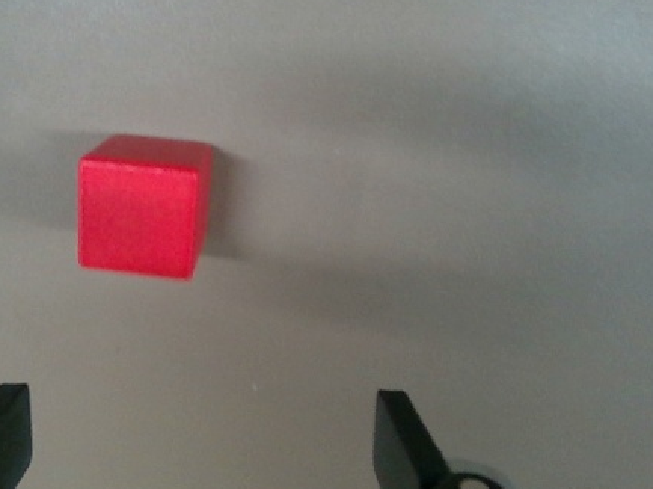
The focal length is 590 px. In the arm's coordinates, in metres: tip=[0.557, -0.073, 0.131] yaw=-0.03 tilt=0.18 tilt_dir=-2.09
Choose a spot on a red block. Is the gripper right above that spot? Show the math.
Red block: at (142, 186)
Where the gripper would land: (241, 263)
Gap right in the picture ≈ -0.035 m
Gap up in the picture ≈ 0.051 m
Picture right, in the arm's axes = (cos(yaw), sin(yaw)) = (cos(-0.03), sin(-0.03)) = (1.000, -0.030)
Picture up, in the arm's axes = (-sin(yaw), cos(yaw)) = (0.030, 1.000)
Move = gap right × picture right + gap up × picture up = -0.035 × (1.000, -0.030) + 0.051 × (0.030, 1.000) = (-0.033, 0.052) m
New position = tip + move = (0.557, -0.073) + (-0.033, 0.052) = (0.524, -0.021) m
Distance to move = √((-0.033)² + 0.052²) = 0.062 m
Lined up (within 0.02 m)? 0.062 ≥ 0.02, so no
